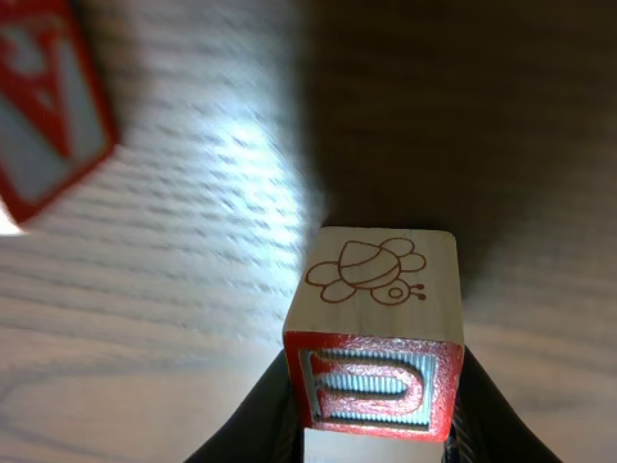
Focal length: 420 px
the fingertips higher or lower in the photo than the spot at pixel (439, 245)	Lower.
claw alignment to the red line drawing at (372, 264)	Right by 0.1 inches; up by 1.2 inches.
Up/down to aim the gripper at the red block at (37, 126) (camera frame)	Up.
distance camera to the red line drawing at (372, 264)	3.2 inches.
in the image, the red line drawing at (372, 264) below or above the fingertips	Above.
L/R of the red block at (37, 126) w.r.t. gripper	Left.
